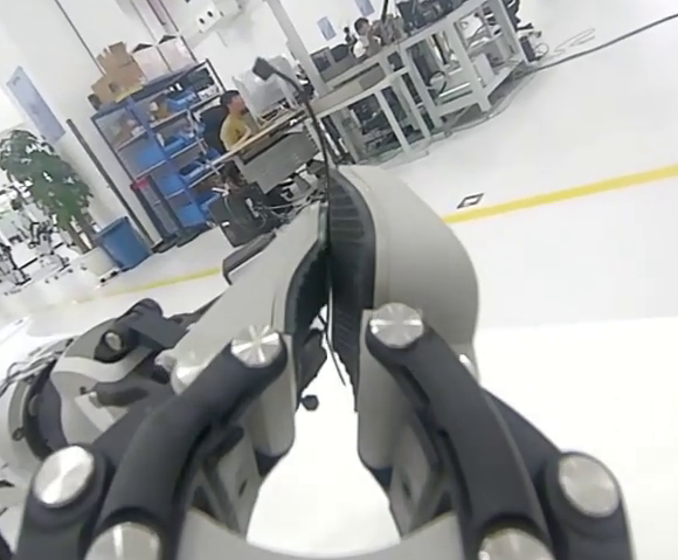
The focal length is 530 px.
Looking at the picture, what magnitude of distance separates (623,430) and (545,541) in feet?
1.198

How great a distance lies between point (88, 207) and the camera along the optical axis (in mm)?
5123

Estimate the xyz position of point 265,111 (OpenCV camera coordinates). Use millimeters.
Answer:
(-612, -1429, 4161)

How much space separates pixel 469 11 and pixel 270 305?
3927mm

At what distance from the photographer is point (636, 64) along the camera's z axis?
3.027m

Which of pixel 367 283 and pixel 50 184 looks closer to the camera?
pixel 367 283

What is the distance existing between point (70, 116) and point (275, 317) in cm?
530.0

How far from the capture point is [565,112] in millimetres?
3011

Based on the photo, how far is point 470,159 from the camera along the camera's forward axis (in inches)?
123.69

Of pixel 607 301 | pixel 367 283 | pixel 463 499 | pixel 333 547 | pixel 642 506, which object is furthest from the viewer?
pixel 607 301

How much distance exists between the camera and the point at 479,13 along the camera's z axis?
12.191 ft

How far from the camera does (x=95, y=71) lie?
4.666m

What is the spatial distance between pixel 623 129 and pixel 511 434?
280.2 centimetres

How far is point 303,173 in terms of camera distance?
14.026ft

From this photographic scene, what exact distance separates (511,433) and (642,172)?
91.97 inches

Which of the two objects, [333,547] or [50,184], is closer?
[333,547]

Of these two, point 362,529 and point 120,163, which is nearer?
point 362,529

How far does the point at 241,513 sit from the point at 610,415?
0.378 m

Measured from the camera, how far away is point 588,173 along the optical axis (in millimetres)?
2235

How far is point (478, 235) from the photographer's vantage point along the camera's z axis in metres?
2.312

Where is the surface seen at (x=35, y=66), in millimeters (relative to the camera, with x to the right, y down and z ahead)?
(-2713, -1926, 4305)

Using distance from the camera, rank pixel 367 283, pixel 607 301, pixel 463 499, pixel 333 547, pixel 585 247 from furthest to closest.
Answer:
1. pixel 585 247
2. pixel 607 301
3. pixel 333 547
4. pixel 367 283
5. pixel 463 499

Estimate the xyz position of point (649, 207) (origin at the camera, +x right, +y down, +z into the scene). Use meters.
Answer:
(1.098, -0.274, 1.847)
